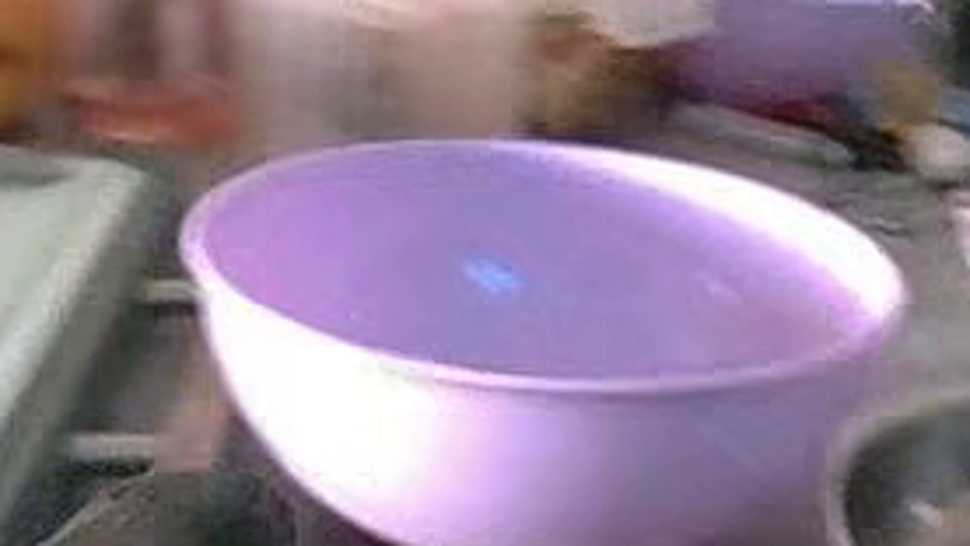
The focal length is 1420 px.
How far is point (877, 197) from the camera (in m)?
0.539
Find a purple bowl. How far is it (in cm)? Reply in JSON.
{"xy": [534, 334], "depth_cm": 32.3}
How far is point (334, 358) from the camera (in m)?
0.229
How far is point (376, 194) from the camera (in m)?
0.318
